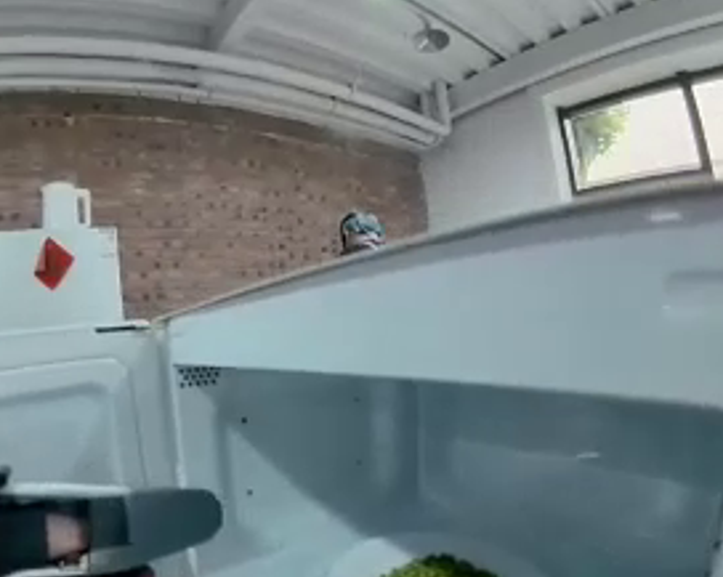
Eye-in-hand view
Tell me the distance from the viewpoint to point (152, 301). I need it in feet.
6.1

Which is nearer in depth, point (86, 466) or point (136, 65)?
point (86, 466)

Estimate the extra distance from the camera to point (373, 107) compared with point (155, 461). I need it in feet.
7.8

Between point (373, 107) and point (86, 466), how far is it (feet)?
8.9

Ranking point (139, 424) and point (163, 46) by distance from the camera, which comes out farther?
point (163, 46)

